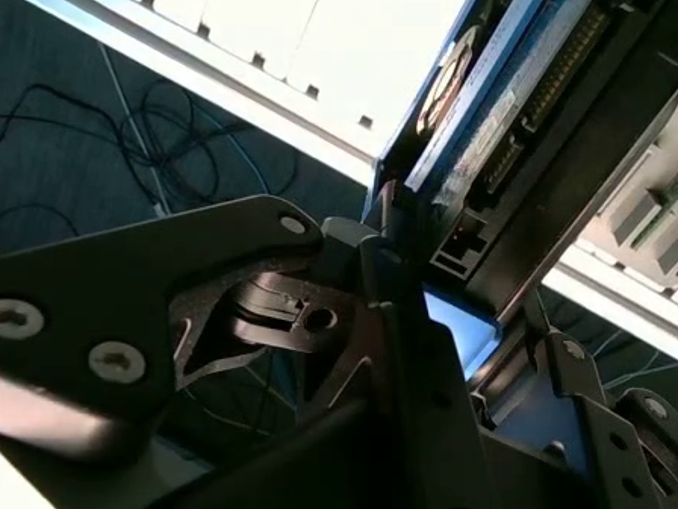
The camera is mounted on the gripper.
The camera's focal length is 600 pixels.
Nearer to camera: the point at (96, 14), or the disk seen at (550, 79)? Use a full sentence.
The point at (96, 14) and the disk seen at (550, 79) differ in depth, and the closer of them is the disk seen at (550, 79).
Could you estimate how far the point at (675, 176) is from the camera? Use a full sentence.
The camera sees the point at (675, 176) at a depth of 0.354 meters.
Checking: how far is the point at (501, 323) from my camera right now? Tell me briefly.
The scene depth at the point at (501, 323) is 0.130 meters.
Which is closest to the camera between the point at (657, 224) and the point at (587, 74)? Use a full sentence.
Comparing the point at (657, 224) and the point at (587, 74), the smaller distance from the camera belongs to the point at (587, 74).
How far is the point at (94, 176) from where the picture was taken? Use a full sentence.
Relative to the camera, the point at (94, 176) sits at a depth of 1.467 meters.
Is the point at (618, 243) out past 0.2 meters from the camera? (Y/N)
Y
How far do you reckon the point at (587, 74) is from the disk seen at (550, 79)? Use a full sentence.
A straight line from the point at (587, 74) to the disk seen at (550, 79) would be 0.007 meters long.
